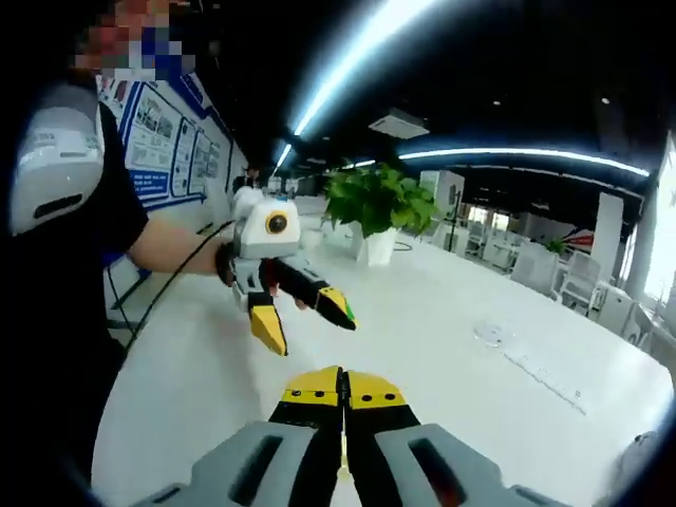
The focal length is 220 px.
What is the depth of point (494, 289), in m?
0.645
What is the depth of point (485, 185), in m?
4.437
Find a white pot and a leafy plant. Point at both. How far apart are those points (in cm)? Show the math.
White pot: pixel (374, 250), depth: about 69.8 cm
Leafy plant: pixel (381, 200), depth: about 58.9 cm
Gap across the image: about 13.4 cm
Depth gap = 69.8 - 58.9 = 10.9 cm
Distance = sqrt(gap across the image^2 + depth gap^2) = sqrt(13.4^2 + 10.9^2) = 17.3 cm
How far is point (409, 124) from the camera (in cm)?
332.0
